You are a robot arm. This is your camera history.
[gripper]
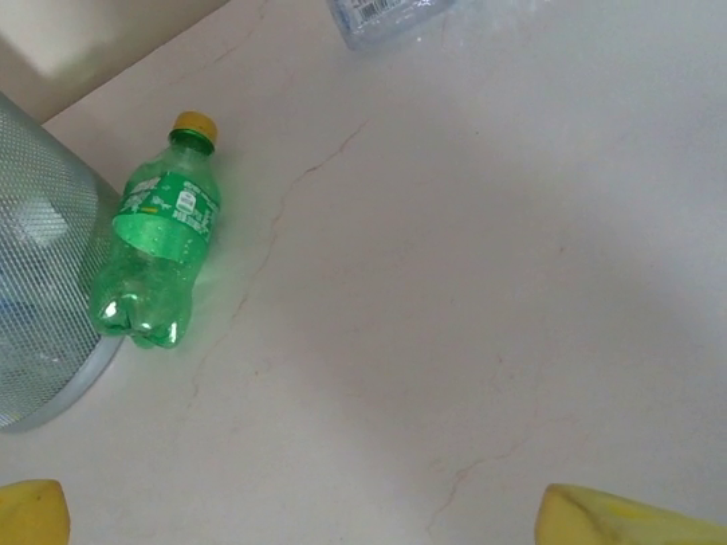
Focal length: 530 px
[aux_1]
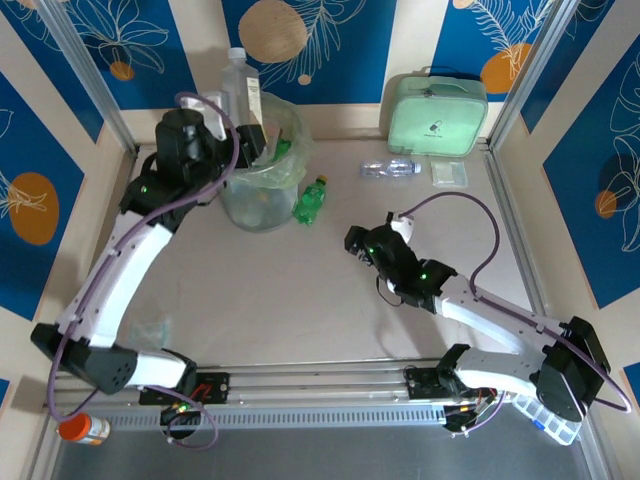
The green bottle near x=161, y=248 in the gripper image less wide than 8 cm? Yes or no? Yes
